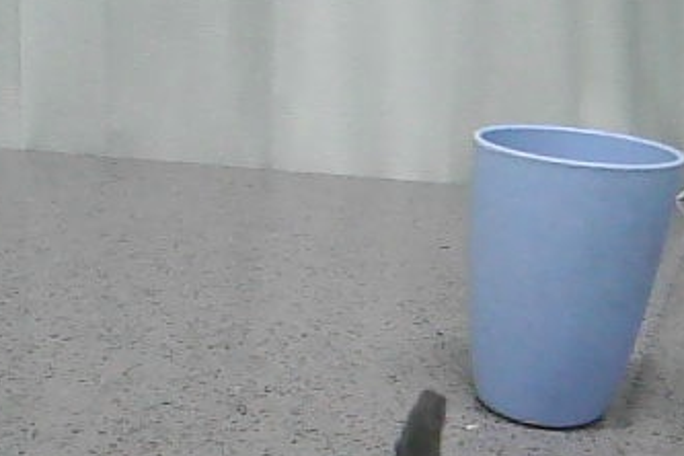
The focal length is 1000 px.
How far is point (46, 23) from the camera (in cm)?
73.3
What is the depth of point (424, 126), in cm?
77.7
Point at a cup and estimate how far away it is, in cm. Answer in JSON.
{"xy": [572, 210], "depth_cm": 34.4}
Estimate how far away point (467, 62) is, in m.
0.761
